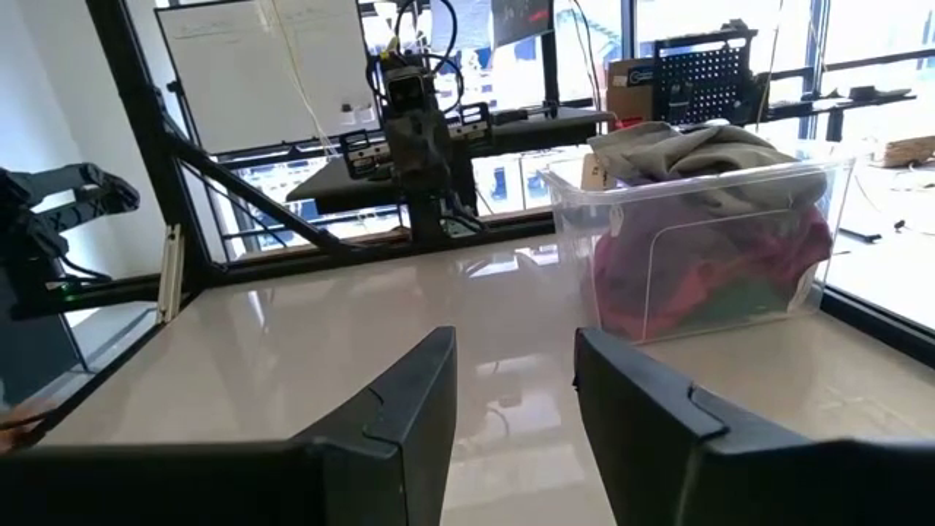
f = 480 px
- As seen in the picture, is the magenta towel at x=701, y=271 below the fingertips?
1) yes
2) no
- 2
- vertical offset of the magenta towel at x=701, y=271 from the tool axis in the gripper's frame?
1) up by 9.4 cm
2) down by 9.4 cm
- 2
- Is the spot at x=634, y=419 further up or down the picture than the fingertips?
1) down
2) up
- 1
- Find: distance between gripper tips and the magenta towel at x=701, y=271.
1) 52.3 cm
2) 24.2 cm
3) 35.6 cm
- 3
